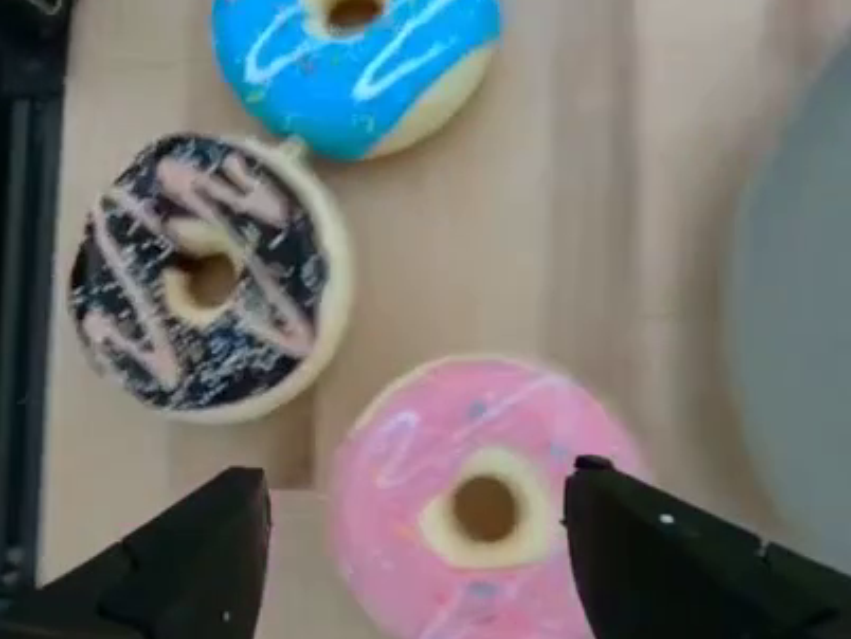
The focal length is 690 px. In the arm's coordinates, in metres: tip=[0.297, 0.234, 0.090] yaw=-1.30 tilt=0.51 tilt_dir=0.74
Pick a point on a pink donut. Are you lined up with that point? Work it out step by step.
Pink donut: at (481, 612)
Where the gripper would land: (453, 462)
Gap right in the image ≈ 0.007 m
Gap up in the image ≈ -0.036 m
Image right, in the arm's axes = (cos(yaw), sin(yaw)) = (cos(-1.30), sin(-1.30)) = (0.267, -0.964)
Image up, in the arm's axes = (-sin(yaw), cos(yaw)) = (0.964, 0.267)
Move = gap right × image right + gap up × image up = 0.007 × (0.267, -0.964) + (-0.036) × (0.964, 0.267) = (-0.033, -0.016) m
Target = tip + move = (0.297, 0.234) + (-0.033, -0.016) = (0.264, 0.218) m
Distance to move = √((-0.033)² + (-0.016)²) = 0.037 m
Lined up (within 0.02 m)? 0.037 ≥ 0.02, so no
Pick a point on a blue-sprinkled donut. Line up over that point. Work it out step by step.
Blue-sprinkled donut: at (358, 89)
Where the gripper would land: (453, 462)
Gap right in the image ≈ -0.024 m
Gap up in the image ≈ 0.098 m
Image right, in the arm's axes = (cos(yaw), sin(yaw)) = (cos(-1.30), sin(-1.30)) = (0.267, -0.964)
Image up, in the arm's axes = (-sin(yaw), cos(yaw)) = (0.964, 0.267)
Move = gap right × image right + gap up × image up = -0.024 × (0.267, -0.964) + 0.098 × (0.964, 0.267) = (0.088, 0.049) m
Target = tip + move = (0.297, 0.234) + (0.088, 0.049) = (0.385, 0.283) m
Distance to move = √(0.088² + 0.049²) = 0.101 m
Lined up to begin with (within 0.02 m)? 0.101 ≥ 0.02, so no
